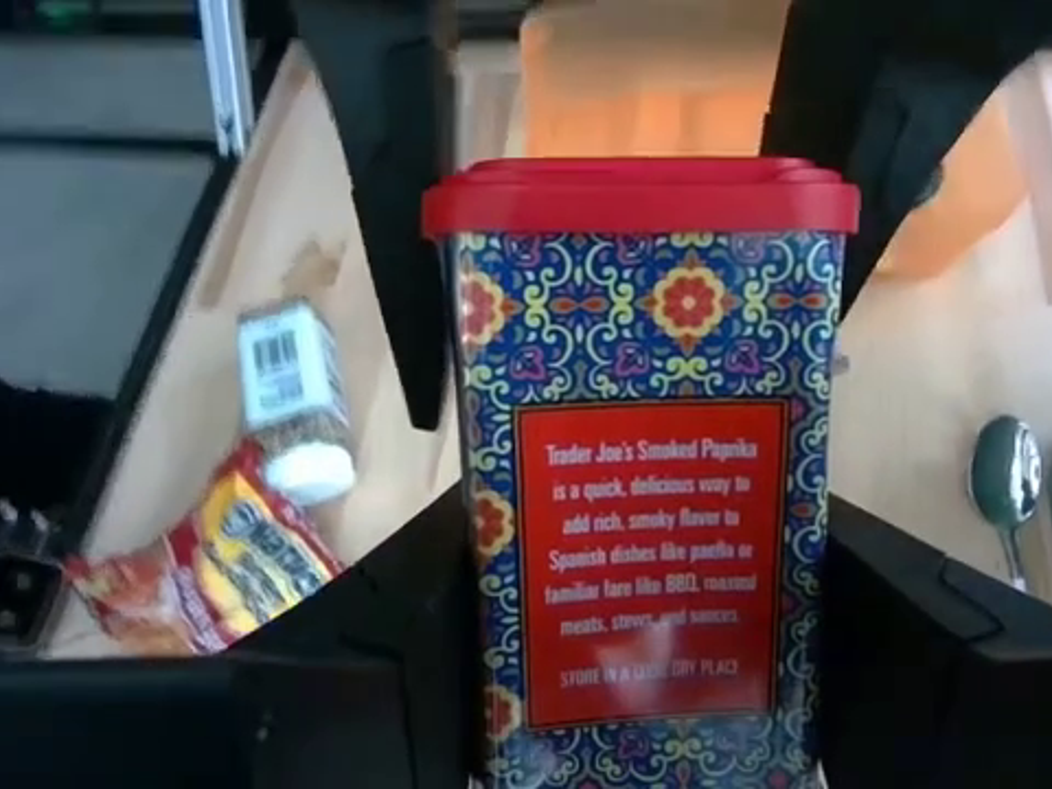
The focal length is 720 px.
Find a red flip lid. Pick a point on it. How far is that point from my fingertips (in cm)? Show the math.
Where the fingertips would meet: pixel (645, 512), depth ≈ 10.9 cm
Red flip lid: pixel (513, 196), depth ≈ 7.0 cm
Ahead = object depth - fingertip depth = 7.0 - 10.9 = -3.9 cm
Right of the fingertips ≈ -1.7 cm
Down from the fingertips ≈ -3.8 cm
Straight-line distance = √(ahead² + right² + down²) = √((-3.9)² + (-1.7)² + (-3.8)²) = 5.7 cm
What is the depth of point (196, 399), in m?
0.417
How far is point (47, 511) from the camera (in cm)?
39.1
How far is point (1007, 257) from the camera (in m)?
0.411
